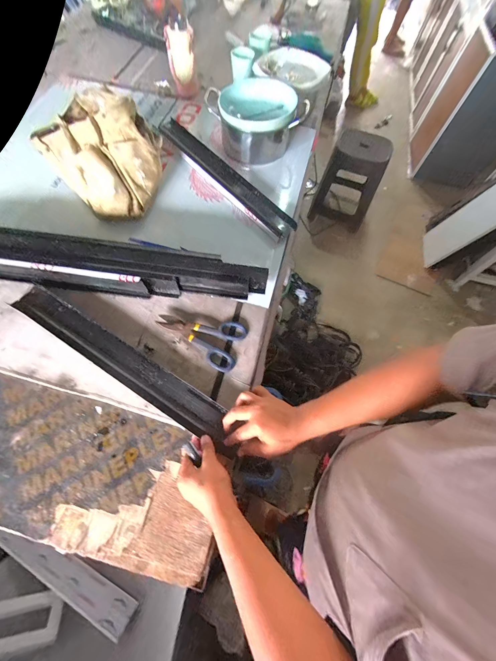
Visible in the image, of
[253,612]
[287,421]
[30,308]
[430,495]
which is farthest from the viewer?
[30,308]

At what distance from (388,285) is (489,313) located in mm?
590

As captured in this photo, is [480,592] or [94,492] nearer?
[480,592]

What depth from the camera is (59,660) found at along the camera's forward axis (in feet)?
2.003

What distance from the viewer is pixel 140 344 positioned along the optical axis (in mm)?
562

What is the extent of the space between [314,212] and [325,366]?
1.032m

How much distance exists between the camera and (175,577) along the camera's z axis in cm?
41.6

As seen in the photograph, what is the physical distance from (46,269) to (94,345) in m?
0.198

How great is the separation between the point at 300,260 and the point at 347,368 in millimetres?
718

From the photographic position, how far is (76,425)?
1.648 feet

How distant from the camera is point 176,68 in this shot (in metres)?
0.878

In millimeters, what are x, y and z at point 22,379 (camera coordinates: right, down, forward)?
(-459, 100, 530)

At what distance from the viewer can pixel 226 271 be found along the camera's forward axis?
1.784ft

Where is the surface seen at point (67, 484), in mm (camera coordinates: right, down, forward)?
(-321, 273, 463)

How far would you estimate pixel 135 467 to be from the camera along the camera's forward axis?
1.560ft

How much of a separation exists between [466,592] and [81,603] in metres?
0.932

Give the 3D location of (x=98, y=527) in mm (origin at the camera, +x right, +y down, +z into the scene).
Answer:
(-250, 331, 437)

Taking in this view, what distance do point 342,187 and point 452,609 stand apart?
2.134m

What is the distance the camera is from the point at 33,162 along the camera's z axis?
0.770m

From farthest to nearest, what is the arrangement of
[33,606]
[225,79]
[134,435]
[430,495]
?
[225,79] → [33,606] → [134,435] → [430,495]

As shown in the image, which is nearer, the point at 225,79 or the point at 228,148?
the point at 228,148

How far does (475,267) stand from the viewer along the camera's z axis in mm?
1542

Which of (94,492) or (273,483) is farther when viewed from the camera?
(273,483)
